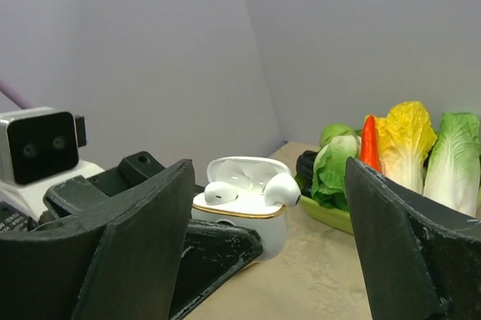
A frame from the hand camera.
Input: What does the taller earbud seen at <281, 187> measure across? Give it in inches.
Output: 0.7
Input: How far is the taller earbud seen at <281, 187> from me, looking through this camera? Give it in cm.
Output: 15.8
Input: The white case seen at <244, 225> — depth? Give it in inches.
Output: 6.2
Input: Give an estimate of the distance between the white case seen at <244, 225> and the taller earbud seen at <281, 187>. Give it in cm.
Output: 2.5
